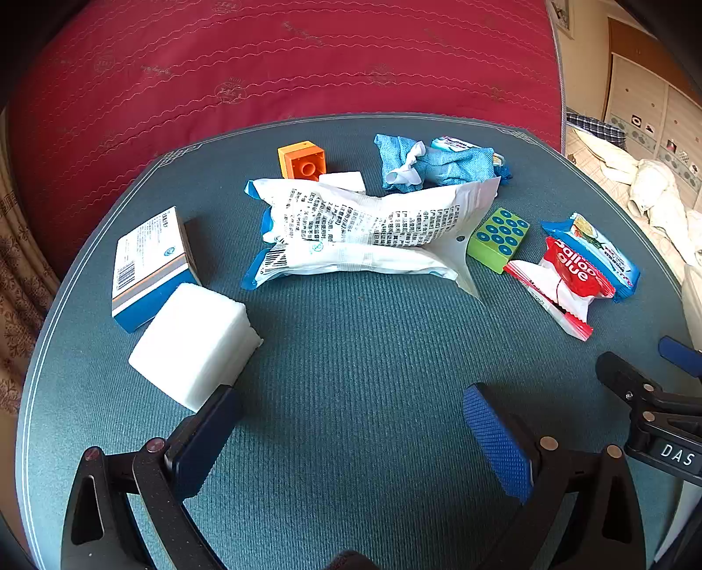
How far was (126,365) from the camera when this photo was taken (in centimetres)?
12.2

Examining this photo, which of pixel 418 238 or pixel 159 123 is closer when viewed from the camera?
pixel 418 238

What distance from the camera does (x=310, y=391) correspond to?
4.62 inches

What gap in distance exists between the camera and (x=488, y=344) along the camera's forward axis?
12.9 centimetres

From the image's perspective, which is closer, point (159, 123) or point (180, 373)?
point (180, 373)

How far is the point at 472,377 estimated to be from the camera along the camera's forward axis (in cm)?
11.9

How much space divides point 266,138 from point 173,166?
0.498ft

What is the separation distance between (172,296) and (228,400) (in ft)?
0.201

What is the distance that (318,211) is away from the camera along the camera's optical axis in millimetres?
121

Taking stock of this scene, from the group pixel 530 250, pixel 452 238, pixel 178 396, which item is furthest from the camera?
pixel 530 250

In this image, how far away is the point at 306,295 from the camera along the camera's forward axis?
0.491 feet

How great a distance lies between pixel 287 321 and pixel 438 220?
0.300 feet

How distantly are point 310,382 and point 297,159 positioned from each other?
181 mm

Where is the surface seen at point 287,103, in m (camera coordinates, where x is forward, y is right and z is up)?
(0.425, -0.134, 0.423)

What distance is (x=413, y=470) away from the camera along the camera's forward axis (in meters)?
0.095

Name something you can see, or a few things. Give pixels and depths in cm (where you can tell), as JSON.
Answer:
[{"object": "desk", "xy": [351, 333], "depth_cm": 13.5}, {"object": "orange toy brick", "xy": [303, 160], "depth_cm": 20.4}, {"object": "white foam block", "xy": [193, 342], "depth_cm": 10.1}, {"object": "red quilted mattress", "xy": [285, 57]}, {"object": "small white block", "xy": [342, 181]}, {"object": "crumpled white printed bag", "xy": [360, 228], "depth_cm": 12.6}]

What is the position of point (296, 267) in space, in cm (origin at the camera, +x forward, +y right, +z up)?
(13.9, -2.9, 2.2)

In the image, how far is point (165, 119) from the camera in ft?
1.172
